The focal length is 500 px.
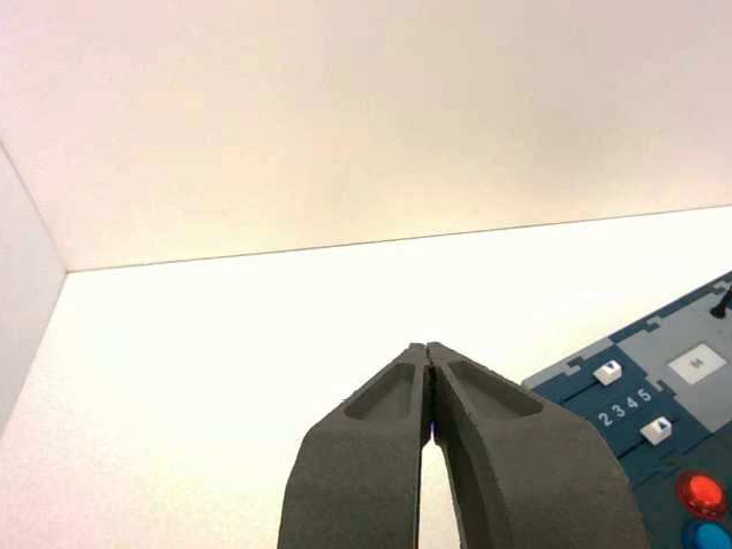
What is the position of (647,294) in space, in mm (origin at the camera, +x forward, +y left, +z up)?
(573, -339, -24)

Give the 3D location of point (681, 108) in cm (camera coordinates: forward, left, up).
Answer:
(59.2, -39.3, 20.8)

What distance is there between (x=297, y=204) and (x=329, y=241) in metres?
0.071

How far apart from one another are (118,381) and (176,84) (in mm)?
306

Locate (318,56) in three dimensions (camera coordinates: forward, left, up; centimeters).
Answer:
(50.7, 4.8, 22.3)

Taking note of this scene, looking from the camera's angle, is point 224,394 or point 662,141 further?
point 662,141

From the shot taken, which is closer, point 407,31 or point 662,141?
point 407,31

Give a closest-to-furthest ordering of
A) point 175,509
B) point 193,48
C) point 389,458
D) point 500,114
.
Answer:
point 389,458
point 175,509
point 193,48
point 500,114

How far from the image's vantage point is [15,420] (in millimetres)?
479

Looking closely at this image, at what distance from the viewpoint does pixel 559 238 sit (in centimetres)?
66.2

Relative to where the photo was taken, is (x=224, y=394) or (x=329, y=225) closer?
(x=224, y=394)

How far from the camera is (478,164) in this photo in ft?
2.007

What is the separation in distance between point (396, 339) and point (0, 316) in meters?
0.389

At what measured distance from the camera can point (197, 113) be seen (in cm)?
53.3

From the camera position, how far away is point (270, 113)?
54.1 centimetres

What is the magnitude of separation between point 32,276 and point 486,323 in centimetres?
50.4

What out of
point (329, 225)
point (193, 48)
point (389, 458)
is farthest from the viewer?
point (329, 225)

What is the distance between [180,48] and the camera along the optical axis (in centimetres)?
48.9

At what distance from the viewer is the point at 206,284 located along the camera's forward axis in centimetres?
61.6

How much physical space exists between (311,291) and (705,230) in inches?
21.68

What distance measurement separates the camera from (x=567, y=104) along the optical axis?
571 millimetres

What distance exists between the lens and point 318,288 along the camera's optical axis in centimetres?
60.3

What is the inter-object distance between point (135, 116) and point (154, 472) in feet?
1.164
